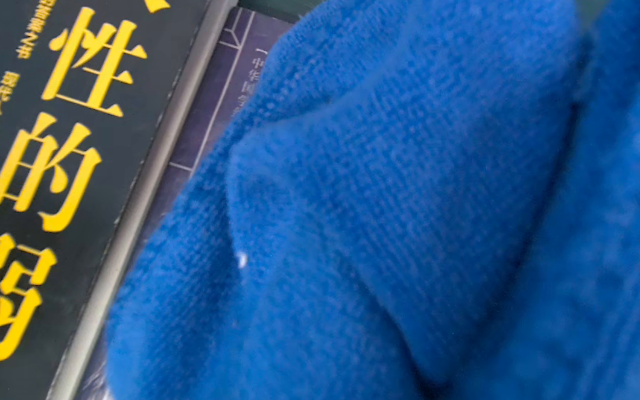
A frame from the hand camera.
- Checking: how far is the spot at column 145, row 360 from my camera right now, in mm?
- 92 millimetres
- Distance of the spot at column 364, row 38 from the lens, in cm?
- 7.2 centimetres
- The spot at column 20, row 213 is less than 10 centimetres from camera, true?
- no
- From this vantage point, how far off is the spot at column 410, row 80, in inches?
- 2.5 inches
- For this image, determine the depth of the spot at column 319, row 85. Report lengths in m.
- 0.076 metres
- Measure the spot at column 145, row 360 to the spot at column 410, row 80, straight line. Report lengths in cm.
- 7.2 centimetres
